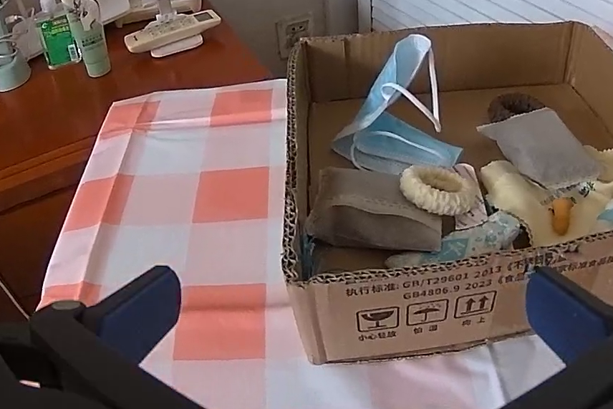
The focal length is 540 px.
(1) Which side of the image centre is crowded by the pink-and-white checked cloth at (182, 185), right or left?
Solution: left
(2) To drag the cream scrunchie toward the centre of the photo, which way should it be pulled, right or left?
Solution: left
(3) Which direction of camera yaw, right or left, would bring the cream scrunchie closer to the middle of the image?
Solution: right
